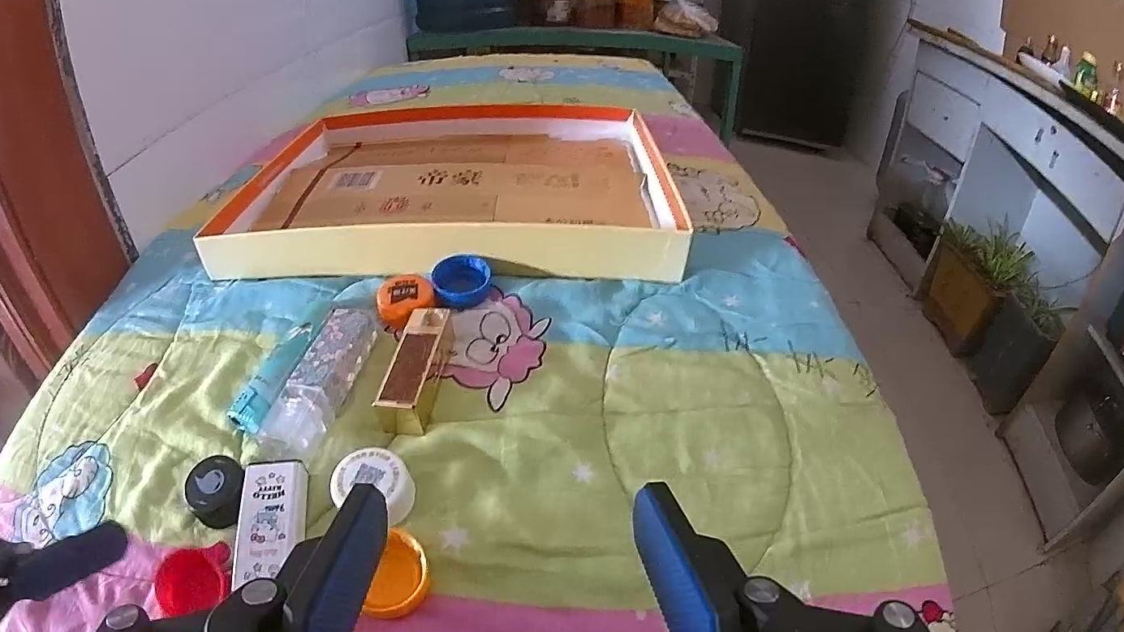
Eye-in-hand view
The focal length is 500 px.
I'm about to grab the blue lid at pixel 461,281. How wide is it (cm)? A rough figure will do. Answer in JSON.
Answer: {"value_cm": 3}
Camera-wise, the white lid at pixel 380,467 or the shallow orange-rimmed cardboard box, which is closer? Answer in JSON.
Answer: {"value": "white lid"}
distance from camera to the small orange lid at pixel 402,295 (cm)? A rough figure will do. Answer in JSON.
Answer: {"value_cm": 25}
